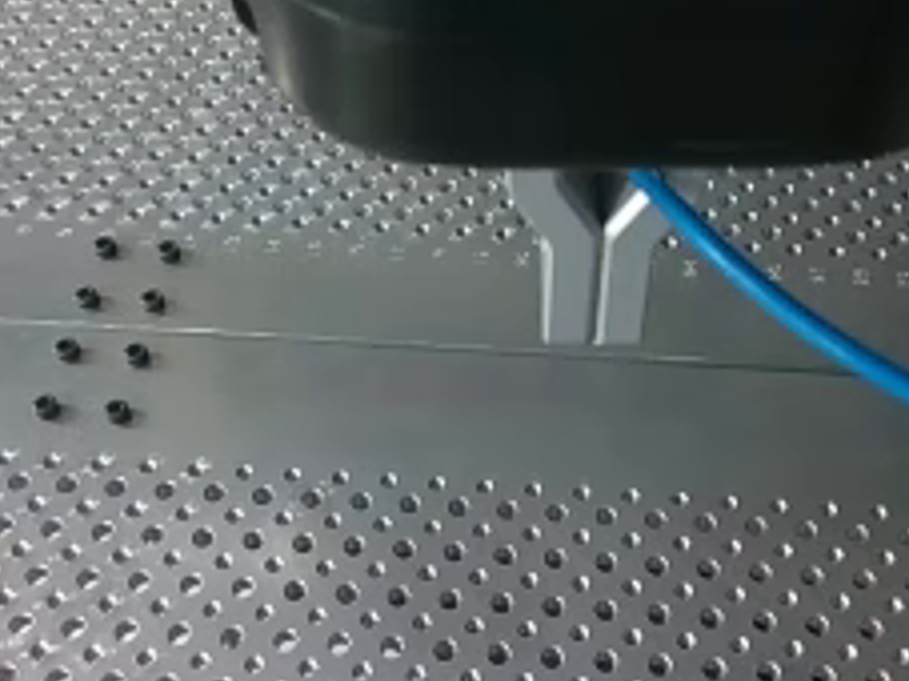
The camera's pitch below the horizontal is 53°.
